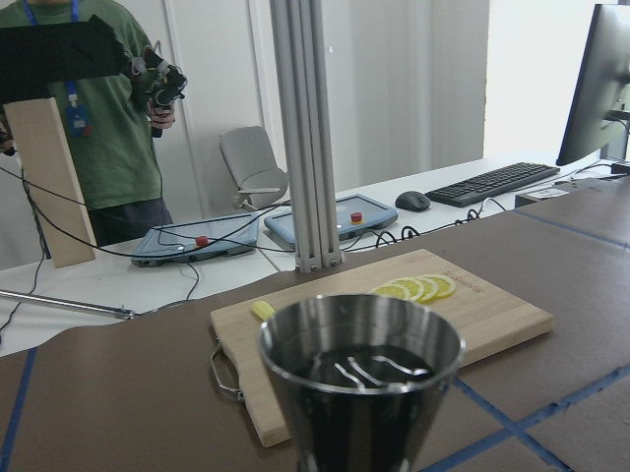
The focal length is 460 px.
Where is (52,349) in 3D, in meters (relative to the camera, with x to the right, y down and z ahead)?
(-0.329, 0.139, 0.571)

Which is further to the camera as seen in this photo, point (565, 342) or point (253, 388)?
point (565, 342)

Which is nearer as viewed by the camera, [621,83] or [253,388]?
[253,388]

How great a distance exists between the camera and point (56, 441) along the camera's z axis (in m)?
0.423

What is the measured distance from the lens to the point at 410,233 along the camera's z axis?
86.4 cm

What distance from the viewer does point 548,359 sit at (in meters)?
0.452

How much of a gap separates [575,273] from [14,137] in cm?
112.6

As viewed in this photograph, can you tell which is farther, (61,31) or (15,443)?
(61,31)

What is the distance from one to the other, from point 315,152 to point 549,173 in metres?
1.020

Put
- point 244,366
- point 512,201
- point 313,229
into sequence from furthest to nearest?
point 512,201
point 313,229
point 244,366

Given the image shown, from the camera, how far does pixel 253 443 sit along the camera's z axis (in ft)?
1.291

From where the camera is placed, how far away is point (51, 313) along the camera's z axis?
0.896m

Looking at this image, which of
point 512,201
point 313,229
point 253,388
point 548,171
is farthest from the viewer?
point 548,171

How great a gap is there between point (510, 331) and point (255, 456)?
0.283m

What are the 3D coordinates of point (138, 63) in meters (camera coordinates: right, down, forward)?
(-0.427, -0.423, 1.102)

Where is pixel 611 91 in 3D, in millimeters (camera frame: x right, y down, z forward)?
(668, -331, 1028)

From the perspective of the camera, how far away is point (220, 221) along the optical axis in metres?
1.203

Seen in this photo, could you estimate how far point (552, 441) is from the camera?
0.360 metres

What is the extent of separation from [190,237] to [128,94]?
0.561 m

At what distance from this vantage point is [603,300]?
1.758 feet

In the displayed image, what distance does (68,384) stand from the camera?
1.645ft

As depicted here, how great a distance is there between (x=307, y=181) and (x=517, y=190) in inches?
34.12

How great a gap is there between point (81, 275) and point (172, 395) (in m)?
0.711
